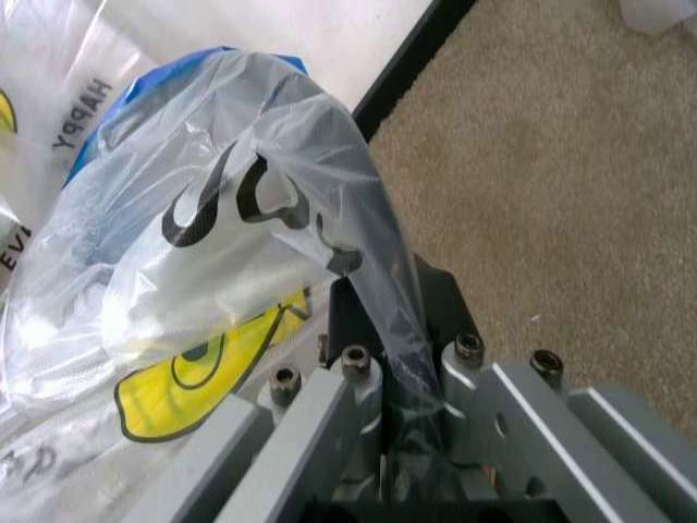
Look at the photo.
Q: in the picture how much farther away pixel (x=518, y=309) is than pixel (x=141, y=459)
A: 235 mm
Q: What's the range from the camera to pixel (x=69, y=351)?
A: 127 mm
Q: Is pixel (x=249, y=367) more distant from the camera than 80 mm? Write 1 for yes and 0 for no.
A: 1
